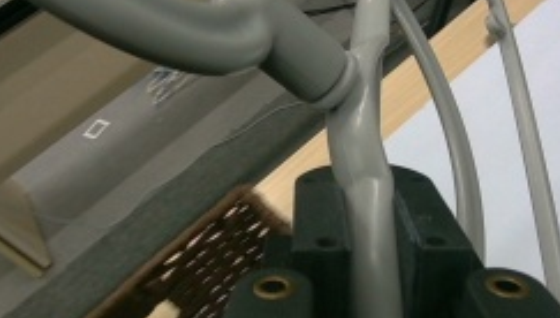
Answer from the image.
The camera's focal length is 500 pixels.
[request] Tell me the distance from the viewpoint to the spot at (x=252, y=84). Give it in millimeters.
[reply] about 1963 millimeters
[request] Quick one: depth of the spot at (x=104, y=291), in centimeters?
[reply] about 150.8 centimeters
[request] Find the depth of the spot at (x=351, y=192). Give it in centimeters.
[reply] about 9.8 centimeters
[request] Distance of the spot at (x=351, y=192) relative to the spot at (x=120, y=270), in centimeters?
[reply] about 156.0 centimeters
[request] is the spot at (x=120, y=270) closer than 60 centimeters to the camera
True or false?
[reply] false
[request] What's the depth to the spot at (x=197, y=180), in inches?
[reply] about 66.7 inches
